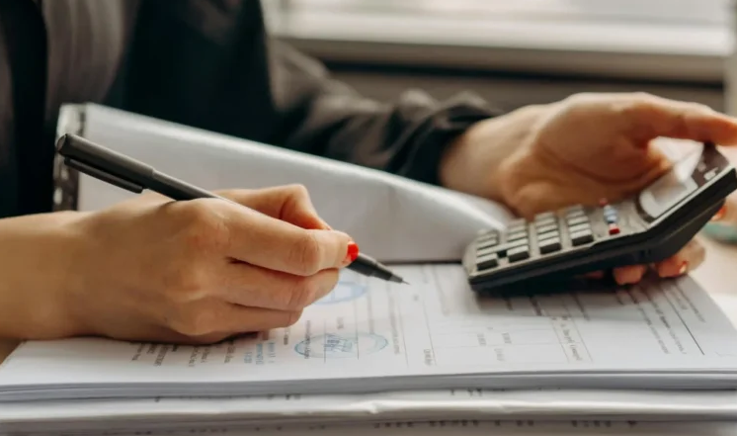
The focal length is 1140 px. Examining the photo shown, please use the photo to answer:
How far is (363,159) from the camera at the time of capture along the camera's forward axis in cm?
92

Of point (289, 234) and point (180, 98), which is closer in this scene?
point (289, 234)

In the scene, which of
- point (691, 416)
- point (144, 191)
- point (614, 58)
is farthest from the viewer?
point (614, 58)

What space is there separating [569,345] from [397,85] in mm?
924

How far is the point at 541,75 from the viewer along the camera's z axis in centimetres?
139

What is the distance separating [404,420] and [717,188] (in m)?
0.25

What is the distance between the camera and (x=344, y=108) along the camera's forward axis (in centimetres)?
97

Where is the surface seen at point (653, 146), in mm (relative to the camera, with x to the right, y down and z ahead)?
(195, -49, 785)

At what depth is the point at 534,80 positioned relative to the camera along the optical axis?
1.40 metres

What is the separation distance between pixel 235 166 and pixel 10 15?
205 millimetres

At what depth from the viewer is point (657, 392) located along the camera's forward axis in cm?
51

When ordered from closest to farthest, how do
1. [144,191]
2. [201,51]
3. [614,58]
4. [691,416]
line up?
[691,416] → [144,191] → [201,51] → [614,58]

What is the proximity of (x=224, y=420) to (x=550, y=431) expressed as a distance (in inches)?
5.6

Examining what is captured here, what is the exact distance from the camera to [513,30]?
1.46 m

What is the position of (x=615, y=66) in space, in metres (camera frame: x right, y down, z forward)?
(0.29, -0.18, 1.36)

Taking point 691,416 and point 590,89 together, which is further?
point 590,89

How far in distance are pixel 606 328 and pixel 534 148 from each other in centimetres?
24

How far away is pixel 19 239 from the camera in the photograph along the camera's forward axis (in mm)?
573

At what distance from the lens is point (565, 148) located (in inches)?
30.8

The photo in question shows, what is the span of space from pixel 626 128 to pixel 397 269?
182 mm

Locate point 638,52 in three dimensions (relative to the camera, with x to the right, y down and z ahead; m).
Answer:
(0.32, -0.19, 1.35)

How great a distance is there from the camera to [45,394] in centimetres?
51
